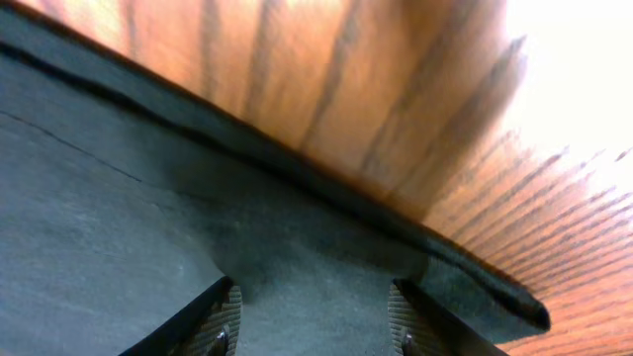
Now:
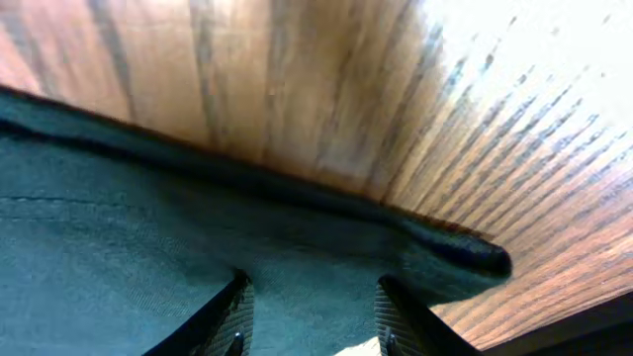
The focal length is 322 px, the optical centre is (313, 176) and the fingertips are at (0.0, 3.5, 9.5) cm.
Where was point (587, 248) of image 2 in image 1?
[622, 311]
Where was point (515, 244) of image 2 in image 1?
[560, 296]
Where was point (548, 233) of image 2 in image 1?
[595, 293]
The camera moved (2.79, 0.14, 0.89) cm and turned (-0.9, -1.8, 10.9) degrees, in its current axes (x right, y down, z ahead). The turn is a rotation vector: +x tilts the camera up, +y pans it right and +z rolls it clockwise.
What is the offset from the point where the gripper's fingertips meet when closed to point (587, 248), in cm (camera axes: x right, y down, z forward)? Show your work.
Match in image 1: (622, 311)
Lens distortion: small
Without the rotation = (622, 311) rotated by (0.9, 1.8, -10.9) degrees = (661, 246)
Shift in x = 661 - 587 = 74 px
Pixels from centre = 661 - 313 = 348 px
Depth = (focal length * move right - pixels from centre * move ahead) / shift = (322 * 2.79 - 348 * 0.89) / 74 = (898.38 - 309.72) / 74 = 588.66 / 74 = 8.0 cm
Right of the camera = (x - centre x) * depth / focal length = (587 - 313) * 8.0 / 322 = 6.8 cm
Down from the camera = (y - centre y) * depth / focal length = (248 - 176) * 8.0 / 322 = 1.8 cm
Offset = (right, down, depth) - fingertips = (6.8, 1.8, 8.0) - (0.0, 3.5, 9.5) = (6.8, -1.7, -1.5) cm
Would closing now pinch that exact spot? no
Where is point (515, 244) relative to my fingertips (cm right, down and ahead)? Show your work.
Match in image 1: (560, 296)
Lens distortion: small
Without the rotation = (560, 296) rotated by (0.9, 1.8, -10.9) degrees = (594, 243)
Shift in x = 594 - 515 = 79 px
Pixels from centre = 594 - 313 = 281 px
Depth = (focal length * move right - pixels from centre * move ahead) / shift = (322 * 2.79 - 281 * 0.89) / 79 = (898.38 - 250.09) / 79 = 648.29 / 79 = 8.2 cm
Right of the camera = (x - centre x) * depth / focal length = (515 - 313) * 8.2 / 322 = 5.1 cm
Down from the camera = (y - centre y) * depth / focal length = (244 - 176) * 8.2 / 322 = 1.7 cm
Offset = (right, down, depth) - fingertips = (5.1, 1.7, 8.2) - (0.0, 3.5, 9.5) = (5.1, -1.8, -1.3) cm
Would closing now pinch that exact spot? no
